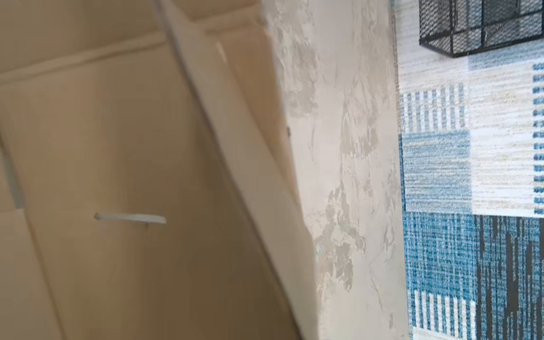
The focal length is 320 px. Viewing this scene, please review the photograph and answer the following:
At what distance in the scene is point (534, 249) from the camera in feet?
1.42

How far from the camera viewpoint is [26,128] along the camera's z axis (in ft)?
0.57

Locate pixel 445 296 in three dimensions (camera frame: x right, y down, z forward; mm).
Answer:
(310, 210, 529)

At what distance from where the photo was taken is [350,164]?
0.41 m

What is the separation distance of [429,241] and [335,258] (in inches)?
10.17

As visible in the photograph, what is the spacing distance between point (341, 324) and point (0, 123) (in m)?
0.37

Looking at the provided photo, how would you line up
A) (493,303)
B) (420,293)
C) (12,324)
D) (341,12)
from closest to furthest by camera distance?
(12,324), (341,12), (493,303), (420,293)

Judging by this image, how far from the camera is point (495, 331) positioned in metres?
0.47

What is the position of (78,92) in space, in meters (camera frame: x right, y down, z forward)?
(-0.089, -0.033, 0.166)

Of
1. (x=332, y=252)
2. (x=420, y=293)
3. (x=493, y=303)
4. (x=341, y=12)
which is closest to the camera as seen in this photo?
(x=332, y=252)

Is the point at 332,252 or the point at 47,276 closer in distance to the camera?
the point at 47,276

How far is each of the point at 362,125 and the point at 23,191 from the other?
1.211 feet

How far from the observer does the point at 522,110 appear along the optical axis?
0.43 meters

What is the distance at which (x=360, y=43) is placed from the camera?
0.44 metres

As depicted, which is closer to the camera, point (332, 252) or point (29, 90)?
point (29, 90)

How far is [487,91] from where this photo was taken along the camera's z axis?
18.09 inches

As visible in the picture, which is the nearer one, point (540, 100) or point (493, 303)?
point (540, 100)

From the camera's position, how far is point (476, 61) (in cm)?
46.6

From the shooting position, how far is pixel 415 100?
1.745ft

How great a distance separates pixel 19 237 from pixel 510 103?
0.56 metres

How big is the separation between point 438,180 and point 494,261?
0.488 feet

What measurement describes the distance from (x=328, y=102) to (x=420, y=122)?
9.52 inches

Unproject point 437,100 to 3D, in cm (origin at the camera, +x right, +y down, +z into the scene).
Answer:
(27.7, -10.9, 51.0)
